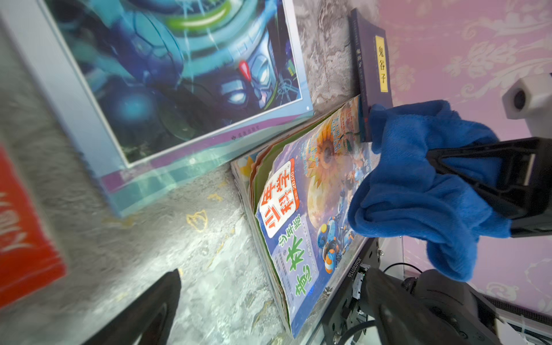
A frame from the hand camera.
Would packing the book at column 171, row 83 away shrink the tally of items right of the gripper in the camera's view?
No.

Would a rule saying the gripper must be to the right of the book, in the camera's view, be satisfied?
Yes.

